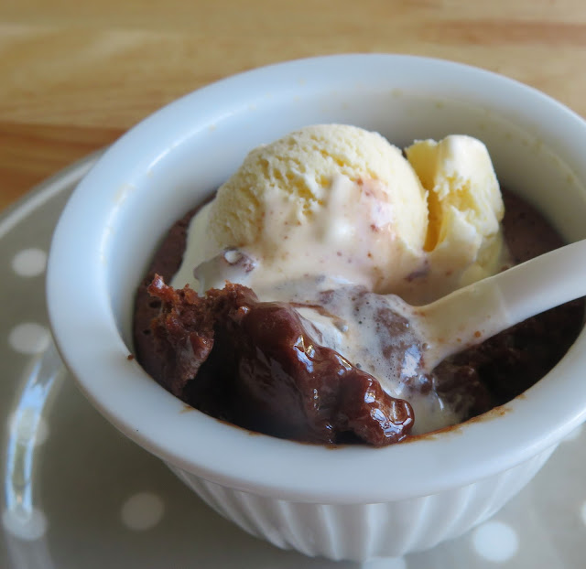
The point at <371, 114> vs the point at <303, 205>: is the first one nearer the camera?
no
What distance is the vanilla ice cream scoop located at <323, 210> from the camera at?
Somewhere near 18.8 cm.
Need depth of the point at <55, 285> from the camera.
Depth: 17.9 cm.
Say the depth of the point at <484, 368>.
The depth is 17.9 cm.
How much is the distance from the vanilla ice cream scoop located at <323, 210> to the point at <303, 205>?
Around 0.4 cm.
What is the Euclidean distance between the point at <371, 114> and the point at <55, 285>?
Roughly 7.8 cm in a straight line.
